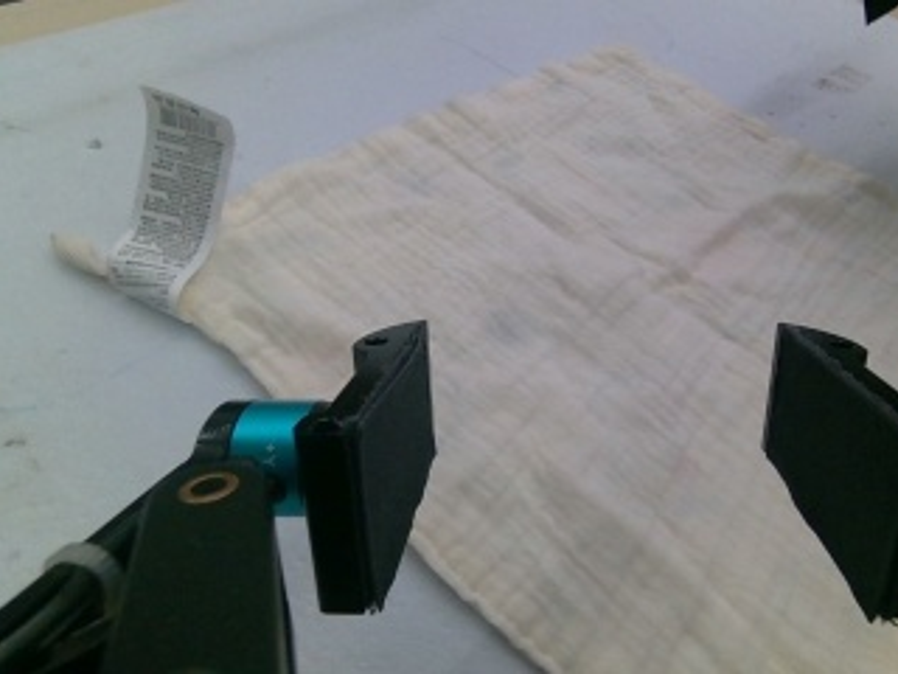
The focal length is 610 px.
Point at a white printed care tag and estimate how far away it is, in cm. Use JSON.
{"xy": [158, 254], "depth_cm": 22.1}
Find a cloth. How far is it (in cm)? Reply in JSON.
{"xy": [585, 217], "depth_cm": 28.0}
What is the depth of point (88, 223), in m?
0.23
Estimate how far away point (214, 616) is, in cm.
5.0
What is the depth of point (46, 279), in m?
0.21
